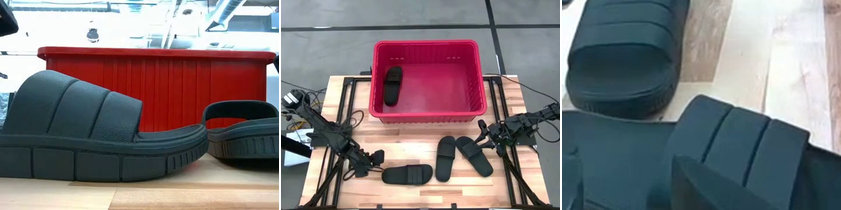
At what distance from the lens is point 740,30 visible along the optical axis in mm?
467

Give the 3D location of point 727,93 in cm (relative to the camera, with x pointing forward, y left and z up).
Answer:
(38.9, -1.9, 0.9)

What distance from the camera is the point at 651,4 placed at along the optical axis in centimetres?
40.0

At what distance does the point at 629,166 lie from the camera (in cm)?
29.5

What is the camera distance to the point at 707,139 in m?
0.254

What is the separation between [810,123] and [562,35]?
0.996ft

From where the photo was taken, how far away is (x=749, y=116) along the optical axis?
0.270 metres

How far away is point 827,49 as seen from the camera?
1.382 feet

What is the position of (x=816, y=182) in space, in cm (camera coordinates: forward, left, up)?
(27.2, -5.9, -4.1)

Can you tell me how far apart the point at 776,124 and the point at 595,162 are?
0.115 m

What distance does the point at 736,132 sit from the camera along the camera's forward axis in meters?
0.259

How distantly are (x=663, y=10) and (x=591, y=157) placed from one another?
15.6cm

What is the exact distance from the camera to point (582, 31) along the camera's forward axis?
38.2 centimetres

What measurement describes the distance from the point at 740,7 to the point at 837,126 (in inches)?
8.07

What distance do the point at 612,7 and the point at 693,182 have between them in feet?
1.102

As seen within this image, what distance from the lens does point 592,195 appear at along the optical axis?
277 mm

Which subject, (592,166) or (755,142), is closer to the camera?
(755,142)

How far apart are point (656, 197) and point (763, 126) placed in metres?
0.069

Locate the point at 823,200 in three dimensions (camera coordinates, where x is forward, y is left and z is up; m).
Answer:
(0.259, -0.059, -0.048)

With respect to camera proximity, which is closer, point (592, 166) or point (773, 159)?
point (773, 159)
